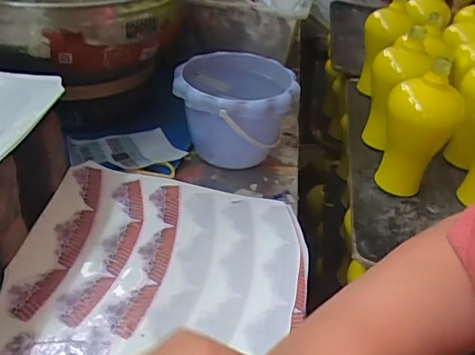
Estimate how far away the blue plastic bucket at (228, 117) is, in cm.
59.9
